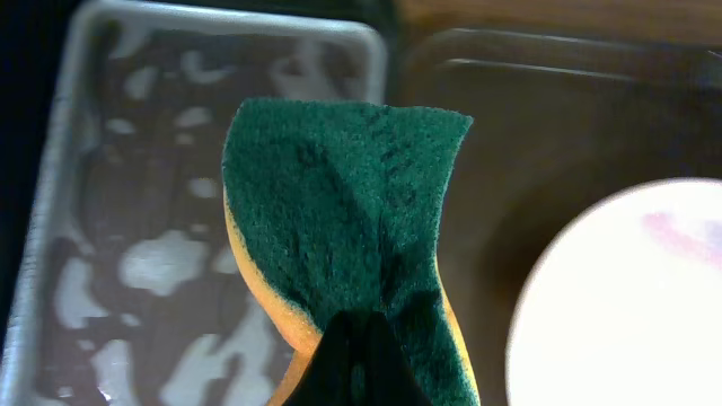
<question>What's the camera's distance to the black tray at column 134, row 226?</question>
<answer>0.196 m</answer>
<question>how far is it the black tray at column 134, row 226 to the green-yellow sponge at column 337, row 203</question>
<answer>0.146 m</answer>
<question>What's the spatial distance between pixel column 372, row 389 and pixel column 496, row 300?</question>
<answer>0.153 m</answer>
<question>Can you tell how much farther the camera is from pixel column 87, row 277 than from pixel column 372, row 389?</question>
<answer>0.133 m</answer>
<question>Pick the farther one: pixel column 337, row 223 or pixel column 27, row 342.</question>
<answer>pixel column 27, row 342</answer>
<question>distance camera the green-yellow sponge at column 337, row 203</question>
<answer>0.108 m</answer>
<question>What's the distance to pixel column 496, row 300 from the camera position?</question>
<answer>0.194 m</answer>
